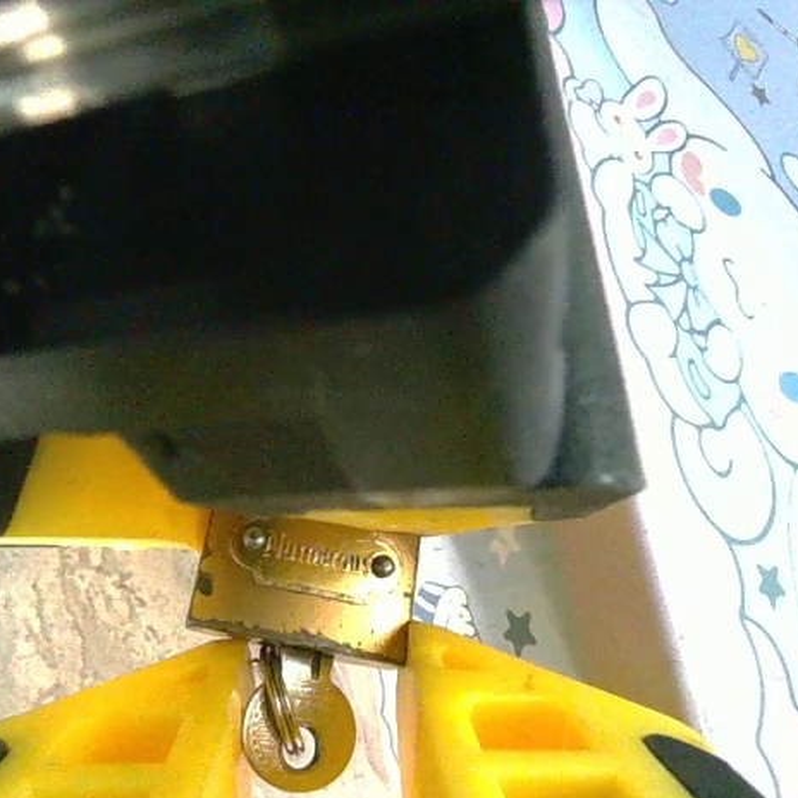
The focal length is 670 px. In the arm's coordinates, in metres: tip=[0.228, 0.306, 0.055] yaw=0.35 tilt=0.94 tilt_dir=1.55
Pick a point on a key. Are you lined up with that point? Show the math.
Key: pixel (301, 735)
Where the gripper would land if lowered vertically: (324, 667)
Offset right in the picture ≈ -0.005 m
Offset up in the picture ≈ -0.009 m
Picture right, in the arm's axes = (cos(yaw), sin(yaw)) = (cos(0.35), sin(0.35)) = (0.939, 0.343)
Picture up, in the arm's axes = (-sin(yaw), cos(yaw)) = (-0.343, 0.939)
Move = offset right × picture right + offset up × picture up = -0.005 × (0.939, 0.343) + (-0.009) × (-0.343, 0.939) = (-0.002, -0.010) m
Goal = tip + move = (0.228, 0.306) + (-0.002, -0.010) = (0.226, 0.296) m
Length of the move = √((-0.002)² + (-0.010)²) = 0.010 m
Lined up (within 0.02 m)? 0.010 < 0.02, so yes
